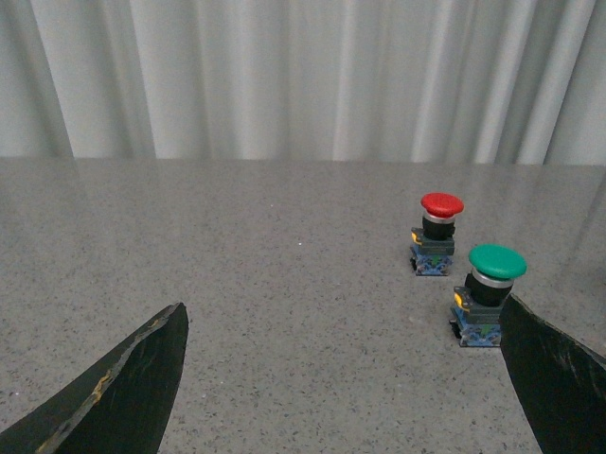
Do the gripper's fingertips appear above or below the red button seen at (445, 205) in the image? Below.
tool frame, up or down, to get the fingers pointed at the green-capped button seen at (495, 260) down
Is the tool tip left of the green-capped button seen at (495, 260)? Yes.
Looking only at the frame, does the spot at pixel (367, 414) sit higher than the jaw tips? No.
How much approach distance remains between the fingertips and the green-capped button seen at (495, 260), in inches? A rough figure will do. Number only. 6
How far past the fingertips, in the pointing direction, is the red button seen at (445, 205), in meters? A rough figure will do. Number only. 0.23
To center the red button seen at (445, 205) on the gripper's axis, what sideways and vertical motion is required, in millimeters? right: 121 and down: 80
